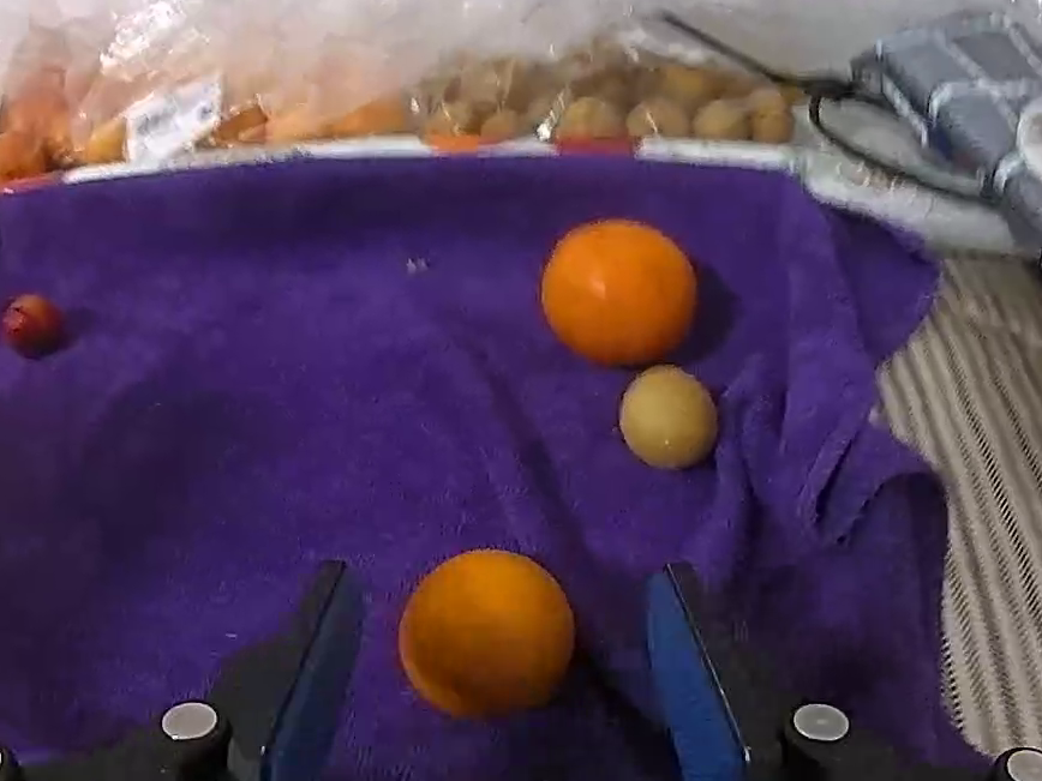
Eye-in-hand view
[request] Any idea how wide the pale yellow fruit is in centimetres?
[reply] around 2.4 centimeters
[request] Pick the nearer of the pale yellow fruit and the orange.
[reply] the orange
